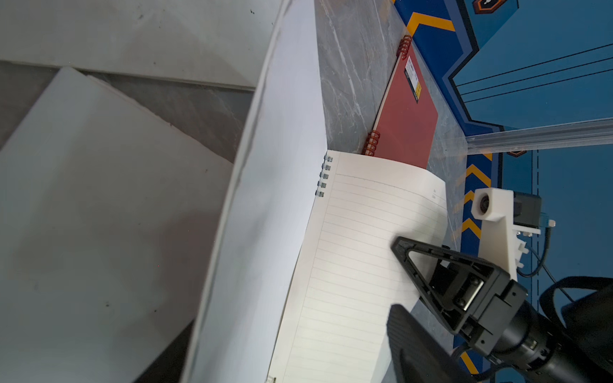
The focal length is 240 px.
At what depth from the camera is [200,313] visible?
0.07 metres

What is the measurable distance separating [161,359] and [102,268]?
0.339ft

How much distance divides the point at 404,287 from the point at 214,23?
0.28 metres

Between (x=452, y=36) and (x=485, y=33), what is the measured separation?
53 mm

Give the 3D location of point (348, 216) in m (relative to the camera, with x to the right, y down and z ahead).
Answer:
(0.044, 0.024, 0.248)

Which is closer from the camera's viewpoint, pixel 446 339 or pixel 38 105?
pixel 38 105

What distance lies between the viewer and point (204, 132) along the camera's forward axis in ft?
0.58

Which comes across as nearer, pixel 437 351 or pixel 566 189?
pixel 437 351

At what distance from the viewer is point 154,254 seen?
155mm

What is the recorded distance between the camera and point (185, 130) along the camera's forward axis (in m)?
0.17

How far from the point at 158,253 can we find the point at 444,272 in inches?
9.83

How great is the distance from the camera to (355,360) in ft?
0.79

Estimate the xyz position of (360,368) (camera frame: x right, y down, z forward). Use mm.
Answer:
(54, 164, 241)

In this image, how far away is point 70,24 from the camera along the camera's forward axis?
122mm

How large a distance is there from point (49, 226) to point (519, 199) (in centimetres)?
36.1

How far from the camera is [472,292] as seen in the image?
211 millimetres

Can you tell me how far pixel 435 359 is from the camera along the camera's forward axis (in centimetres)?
7.0

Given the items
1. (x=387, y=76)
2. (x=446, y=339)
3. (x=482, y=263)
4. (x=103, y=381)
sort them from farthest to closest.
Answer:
1. (x=446, y=339)
2. (x=387, y=76)
3. (x=482, y=263)
4. (x=103, y=381)

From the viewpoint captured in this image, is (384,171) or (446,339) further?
(446,339)

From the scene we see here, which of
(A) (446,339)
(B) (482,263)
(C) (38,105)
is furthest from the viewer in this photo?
(A) (446,339)

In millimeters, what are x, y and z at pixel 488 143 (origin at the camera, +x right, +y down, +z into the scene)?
(554, -137, 722)

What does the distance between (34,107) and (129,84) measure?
0.04 m

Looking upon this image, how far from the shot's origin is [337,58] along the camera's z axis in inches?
11.12
